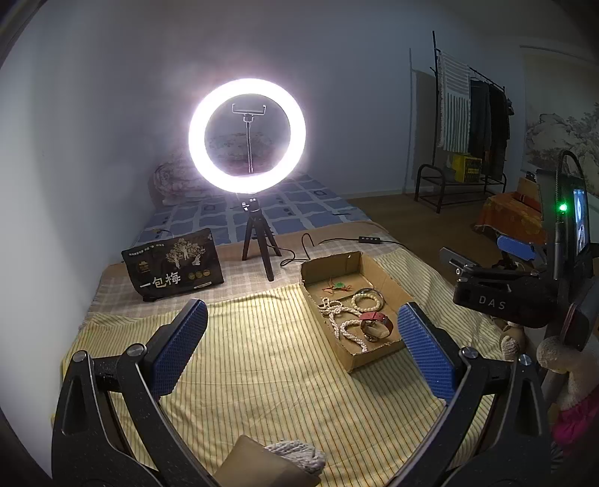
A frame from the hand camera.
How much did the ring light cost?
I can't tell the ring light's price from a photo.
What's the front-to-back distance from the shallow cardboard box at pixel column 389, row 289 to the black tripod at pixel column 261, row 238, relative to the camera? Reply in plain English.
Subtracting the depth of the shallow cardboard box at pixel column 389, row 289 from that of the black tripod at pixel column 261, row 238 gives 4 inches.
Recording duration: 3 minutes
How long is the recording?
3 minutes
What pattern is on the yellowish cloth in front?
It has thin stripes.
How far is the point at column 458, row 269 from me, looking through this camera? Reply in plain English.
The z-distance from the camera to the point at column 458, row 269 is 6 inches.
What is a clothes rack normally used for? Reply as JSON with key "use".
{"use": "hanging clothes"}
